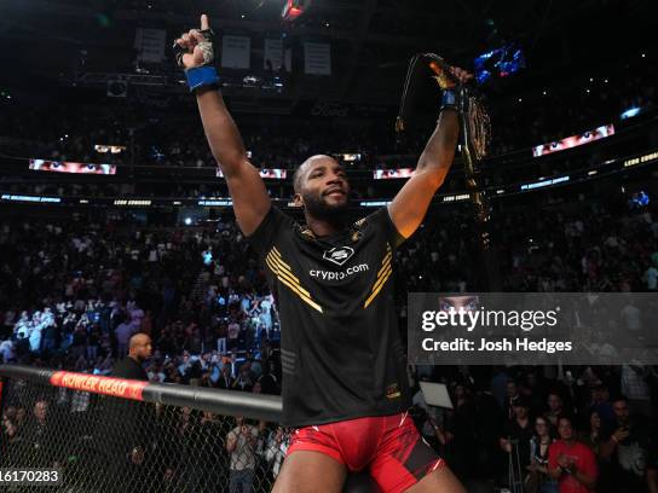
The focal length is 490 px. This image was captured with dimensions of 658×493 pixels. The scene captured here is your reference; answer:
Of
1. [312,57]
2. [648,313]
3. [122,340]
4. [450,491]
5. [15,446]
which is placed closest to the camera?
[450,491]

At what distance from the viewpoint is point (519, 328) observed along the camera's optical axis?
964 centimetres

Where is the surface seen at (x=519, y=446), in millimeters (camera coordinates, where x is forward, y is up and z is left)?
(5658, -2326, -2214)

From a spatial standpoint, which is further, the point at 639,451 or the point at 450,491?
the point at 639,451

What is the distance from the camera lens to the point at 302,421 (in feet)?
5.17

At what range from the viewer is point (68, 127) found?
2838 centimetres

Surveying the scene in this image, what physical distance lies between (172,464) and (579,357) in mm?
7859

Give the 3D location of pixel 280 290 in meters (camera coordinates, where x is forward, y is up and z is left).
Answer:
(1.83, -0.16, 0.18)

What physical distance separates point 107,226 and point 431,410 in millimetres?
23031

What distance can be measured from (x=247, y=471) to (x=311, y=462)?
7.68 feet

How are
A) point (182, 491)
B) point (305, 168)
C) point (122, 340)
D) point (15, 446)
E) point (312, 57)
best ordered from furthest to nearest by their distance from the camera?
1. point (312, 57)
2. point (122, 340)
3. point (182, 491)
4. point (15, 446)
5. point (305, 168)

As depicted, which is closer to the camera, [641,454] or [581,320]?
[641,454]

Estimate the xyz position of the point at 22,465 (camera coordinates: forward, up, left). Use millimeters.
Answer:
(3375, -1484, 2071)

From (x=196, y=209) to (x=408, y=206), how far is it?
28.4m

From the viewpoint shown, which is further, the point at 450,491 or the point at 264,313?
the point at 264,313

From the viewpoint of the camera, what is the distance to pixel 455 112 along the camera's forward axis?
2298 millimetres

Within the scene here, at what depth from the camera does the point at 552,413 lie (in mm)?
5756

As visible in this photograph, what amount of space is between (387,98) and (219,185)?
11.1 metres

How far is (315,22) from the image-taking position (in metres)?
21.7

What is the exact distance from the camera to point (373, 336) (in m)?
1.70

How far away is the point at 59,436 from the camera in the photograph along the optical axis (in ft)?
12.6

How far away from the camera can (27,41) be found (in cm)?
2453

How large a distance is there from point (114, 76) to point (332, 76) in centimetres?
1075
